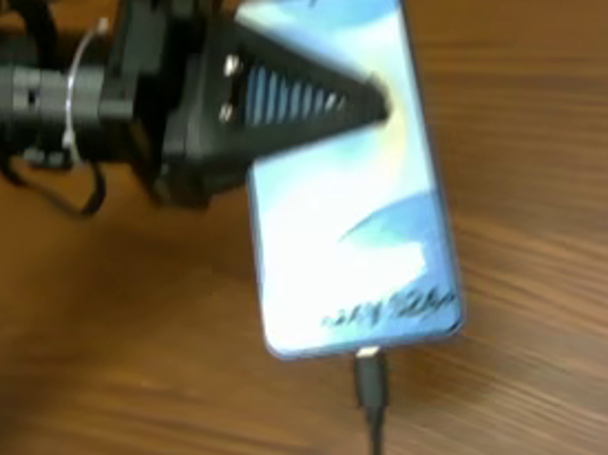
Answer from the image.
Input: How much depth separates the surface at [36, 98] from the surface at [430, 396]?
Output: Depth-wise, the surface at [430, 396] exceeds the surface at [36, 98] by 14.7 centimetres.
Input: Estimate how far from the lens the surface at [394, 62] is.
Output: The estimated depth of the surface at [394, 62] from the camera is 30.3 centimetres.
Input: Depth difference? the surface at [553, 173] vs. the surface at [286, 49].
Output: The surface at [553, 173] sits deeper in the scene than the surface at [286, 49], by 15.1 centimetres.
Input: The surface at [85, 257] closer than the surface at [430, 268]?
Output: no
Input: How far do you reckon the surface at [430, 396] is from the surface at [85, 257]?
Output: Measured in 3D, the distance from the surface at [430, 396] to the surface at [85, 257] is 26.8 centimetres.
